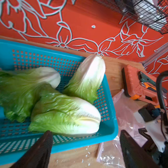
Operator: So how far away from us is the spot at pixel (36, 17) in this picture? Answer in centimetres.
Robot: 35.4
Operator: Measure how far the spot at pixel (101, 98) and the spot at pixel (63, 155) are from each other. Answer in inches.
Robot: 7.9
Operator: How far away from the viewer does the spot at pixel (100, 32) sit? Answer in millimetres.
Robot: 463
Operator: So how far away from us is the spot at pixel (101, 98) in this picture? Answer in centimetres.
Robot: 33.9
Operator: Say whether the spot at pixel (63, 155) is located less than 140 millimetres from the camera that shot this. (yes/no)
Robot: No
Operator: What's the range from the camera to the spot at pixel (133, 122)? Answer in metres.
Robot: 0.447
